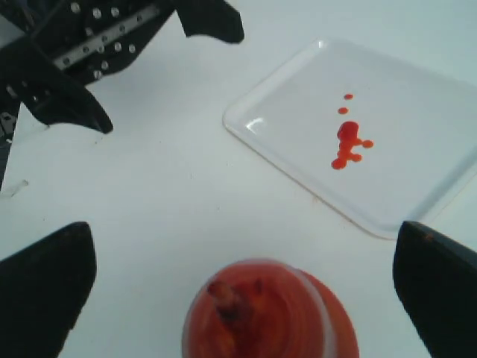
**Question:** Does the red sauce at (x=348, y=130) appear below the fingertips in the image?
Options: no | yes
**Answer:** no

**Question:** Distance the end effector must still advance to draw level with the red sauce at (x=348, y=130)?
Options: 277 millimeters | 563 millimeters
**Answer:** 277 millimeters

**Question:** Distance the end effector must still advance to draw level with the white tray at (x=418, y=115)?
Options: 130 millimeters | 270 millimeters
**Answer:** 270 millimeters

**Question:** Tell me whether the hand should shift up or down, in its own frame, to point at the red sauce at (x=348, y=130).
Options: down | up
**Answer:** down

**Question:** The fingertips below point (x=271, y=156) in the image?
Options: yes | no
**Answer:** yes

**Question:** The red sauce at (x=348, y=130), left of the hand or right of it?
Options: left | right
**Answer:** right

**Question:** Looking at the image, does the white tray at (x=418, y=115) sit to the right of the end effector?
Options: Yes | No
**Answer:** Yes

